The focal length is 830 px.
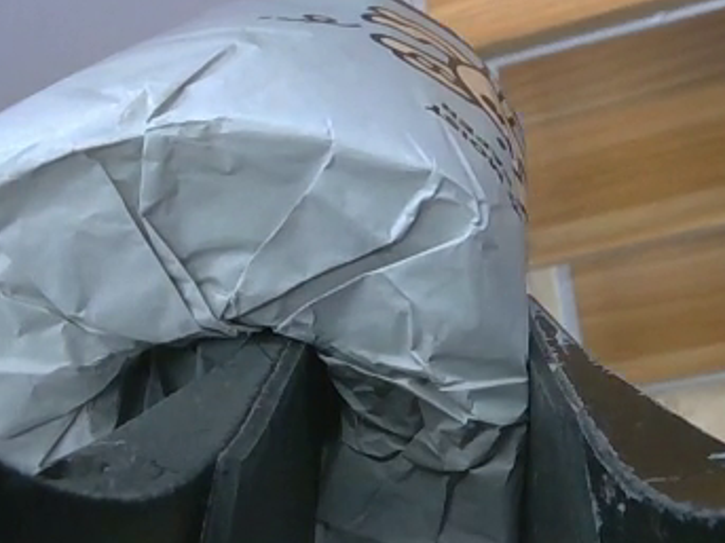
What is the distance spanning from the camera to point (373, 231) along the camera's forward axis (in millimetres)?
107

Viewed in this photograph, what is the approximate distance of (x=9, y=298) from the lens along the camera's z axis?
0.11 m

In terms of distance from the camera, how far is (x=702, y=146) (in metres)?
0.45

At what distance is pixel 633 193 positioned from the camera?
45.5 centimetres

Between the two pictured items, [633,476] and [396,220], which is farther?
[396,220]

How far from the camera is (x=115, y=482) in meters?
0.07

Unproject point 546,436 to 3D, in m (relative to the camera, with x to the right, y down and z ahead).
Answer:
(0.022, 0.020, 0.101)

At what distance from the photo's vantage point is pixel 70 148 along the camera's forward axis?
10.6cm

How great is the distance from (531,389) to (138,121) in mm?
62

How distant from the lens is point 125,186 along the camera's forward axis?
0.351 feet

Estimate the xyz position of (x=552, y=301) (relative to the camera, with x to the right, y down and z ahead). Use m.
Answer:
(0.166, 0.025, 0.719)

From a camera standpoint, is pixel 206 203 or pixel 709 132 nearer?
pixel 206 203

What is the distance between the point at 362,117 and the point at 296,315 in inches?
1.08

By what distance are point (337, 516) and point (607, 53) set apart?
1.453 ft

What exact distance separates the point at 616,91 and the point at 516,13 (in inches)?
7.29

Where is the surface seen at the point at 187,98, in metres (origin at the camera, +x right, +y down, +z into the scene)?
(-0.023, -0.023, 0.109)

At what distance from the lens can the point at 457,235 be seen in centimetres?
10.7

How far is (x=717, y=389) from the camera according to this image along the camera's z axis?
2.074 feet

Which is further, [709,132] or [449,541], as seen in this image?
[709,132]

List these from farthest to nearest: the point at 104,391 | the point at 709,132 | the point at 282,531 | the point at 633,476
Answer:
the point at 709,132, the point at 104,391, the point at 282,531, the point at 633,476

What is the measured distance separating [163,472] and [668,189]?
42.1cm

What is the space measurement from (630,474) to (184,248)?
0.06 metres

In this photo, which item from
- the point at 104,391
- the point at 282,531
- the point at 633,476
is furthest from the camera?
the point at 104,391
